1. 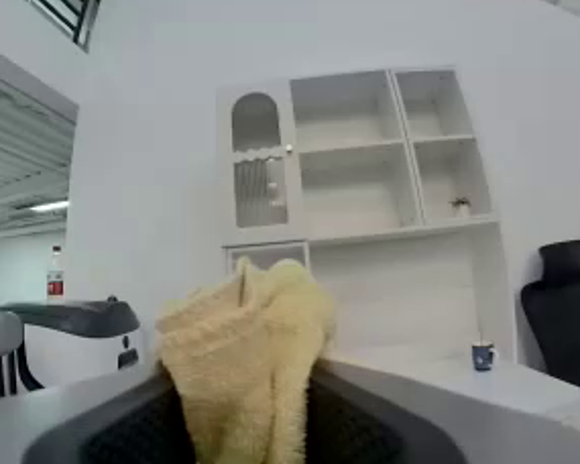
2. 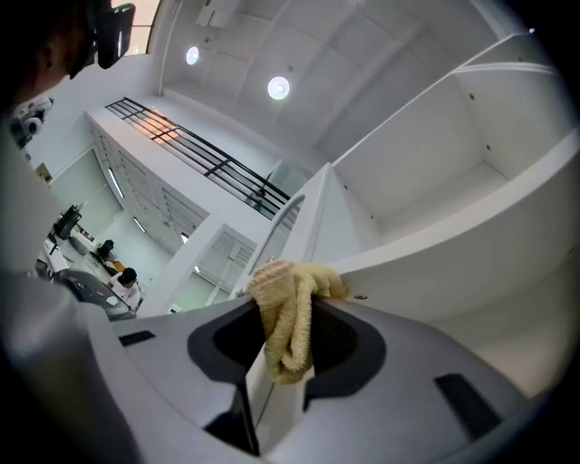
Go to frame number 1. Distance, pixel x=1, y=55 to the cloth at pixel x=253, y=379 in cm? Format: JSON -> {"value_cm": 212.6}
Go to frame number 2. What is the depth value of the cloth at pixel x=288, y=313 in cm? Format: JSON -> {"value_cm": 8.6}
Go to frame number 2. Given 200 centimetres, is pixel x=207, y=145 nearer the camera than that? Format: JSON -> {"value": false}
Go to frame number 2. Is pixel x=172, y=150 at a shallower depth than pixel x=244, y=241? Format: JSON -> {"value": false}
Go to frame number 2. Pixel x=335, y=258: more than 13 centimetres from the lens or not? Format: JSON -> {"value": true}
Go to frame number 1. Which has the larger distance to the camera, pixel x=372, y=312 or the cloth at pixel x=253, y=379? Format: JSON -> {"value": "pixel x=372, y=312"}
